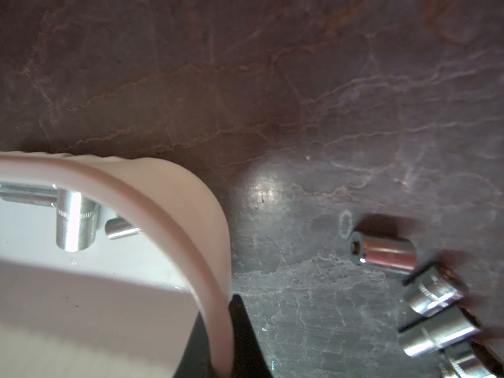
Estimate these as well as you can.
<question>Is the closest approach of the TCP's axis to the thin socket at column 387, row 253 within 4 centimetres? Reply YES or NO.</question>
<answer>NO.</answer>
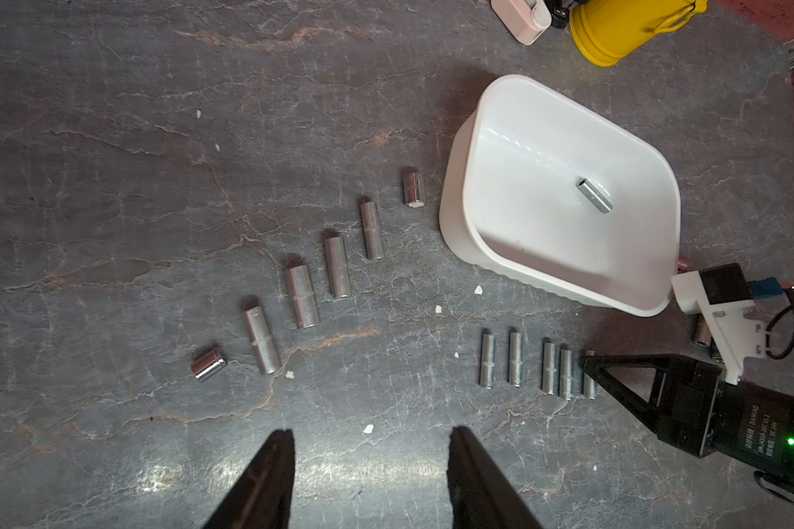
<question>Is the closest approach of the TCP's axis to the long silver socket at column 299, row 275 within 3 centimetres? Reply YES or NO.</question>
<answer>NO.</answer>
